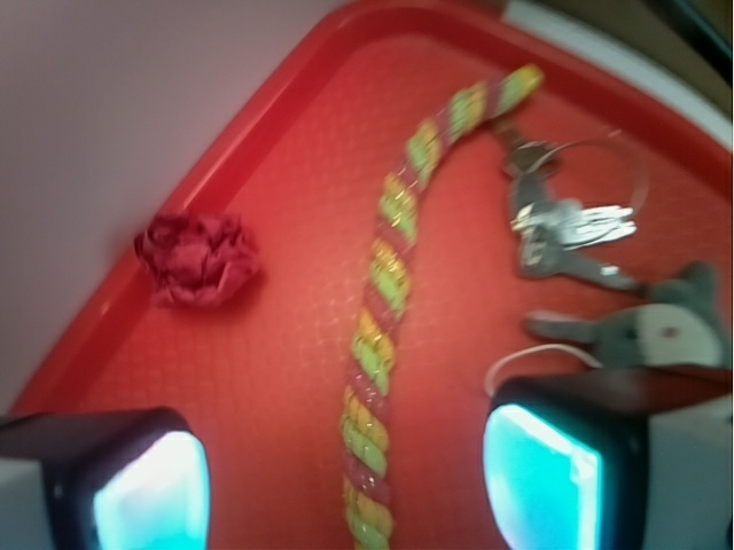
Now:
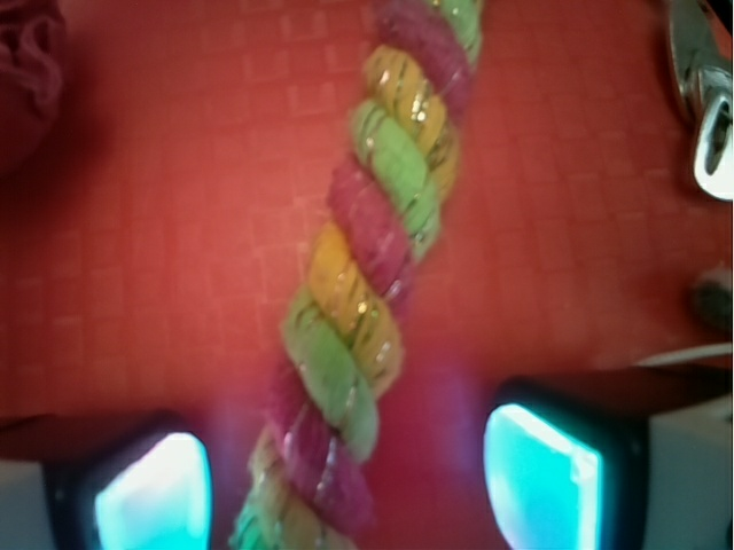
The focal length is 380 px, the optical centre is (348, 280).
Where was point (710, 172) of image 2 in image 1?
[536, 266]
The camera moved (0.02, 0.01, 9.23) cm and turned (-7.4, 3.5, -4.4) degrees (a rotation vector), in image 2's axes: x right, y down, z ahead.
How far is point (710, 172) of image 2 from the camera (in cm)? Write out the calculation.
Same point in image 1: (536, 266)
Lens distortion: too large to triangulate
Depth ≈ 6.4 cm
